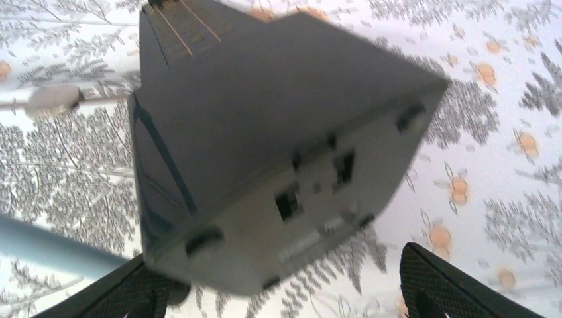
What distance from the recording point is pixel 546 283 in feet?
0.54

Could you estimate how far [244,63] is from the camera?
91 mm

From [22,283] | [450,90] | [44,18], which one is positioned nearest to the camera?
[22,283]

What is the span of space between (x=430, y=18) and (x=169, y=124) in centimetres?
23.5

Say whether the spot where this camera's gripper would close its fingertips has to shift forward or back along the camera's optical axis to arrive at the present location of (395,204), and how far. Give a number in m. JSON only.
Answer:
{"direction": "forward", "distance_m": 0.084}

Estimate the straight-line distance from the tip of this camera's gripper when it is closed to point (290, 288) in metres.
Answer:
0.08

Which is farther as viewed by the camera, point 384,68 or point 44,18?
point 44,18

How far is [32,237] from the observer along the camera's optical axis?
0.11 metres

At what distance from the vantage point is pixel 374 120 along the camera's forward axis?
2.78 inches

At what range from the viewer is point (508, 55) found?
0.22 m

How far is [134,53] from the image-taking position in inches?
8.53

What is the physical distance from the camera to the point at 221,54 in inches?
3.85

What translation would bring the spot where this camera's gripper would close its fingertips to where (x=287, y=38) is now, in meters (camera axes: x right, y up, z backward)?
(0.000, 0.076, -0.002)

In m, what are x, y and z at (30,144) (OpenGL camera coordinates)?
(-0.172, 0.012, -0.192)

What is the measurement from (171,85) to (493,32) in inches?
10.01

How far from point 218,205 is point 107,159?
163 millimetres

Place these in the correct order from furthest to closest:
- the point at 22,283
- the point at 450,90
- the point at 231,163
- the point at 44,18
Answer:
the point at 44,18 > the point at 450,90 > the point at 22,283 > the point at 231,163

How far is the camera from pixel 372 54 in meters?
0.09

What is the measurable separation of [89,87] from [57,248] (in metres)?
0.14

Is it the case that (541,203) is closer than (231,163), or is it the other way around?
(231,163)

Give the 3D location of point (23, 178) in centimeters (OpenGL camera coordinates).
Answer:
(-17.0, -1.1, -18.5)

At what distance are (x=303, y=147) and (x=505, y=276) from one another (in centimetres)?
17.6

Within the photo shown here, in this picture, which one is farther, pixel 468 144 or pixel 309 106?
pixel 468 144

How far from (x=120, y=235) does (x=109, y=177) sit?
39 millimetres

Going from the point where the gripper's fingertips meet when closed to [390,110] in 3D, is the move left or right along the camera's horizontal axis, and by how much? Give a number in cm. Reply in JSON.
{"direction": "right", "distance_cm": 2.5}

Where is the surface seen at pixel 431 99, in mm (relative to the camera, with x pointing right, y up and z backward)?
(41, 17, -78)

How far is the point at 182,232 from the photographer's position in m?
0.06
